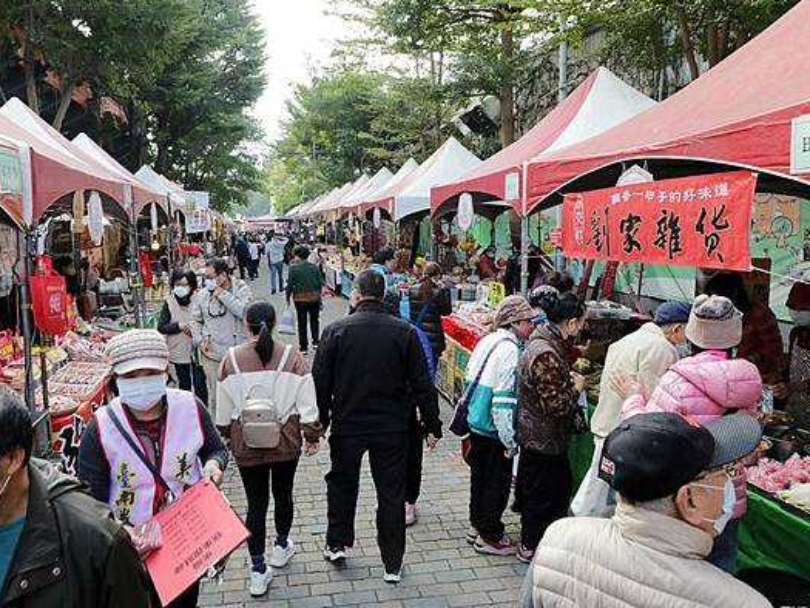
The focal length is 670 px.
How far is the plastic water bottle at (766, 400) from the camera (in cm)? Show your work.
Edges: (767, 385), (766, 414)
Physical span ≈ 19.6 cm
Apparent span = √((767 - 766)² + (414 - 385)²) = 29 px
Distance from the camera = focal length × physical span / apparent span = 670 × 19.6 / 29 = 452.8 cm
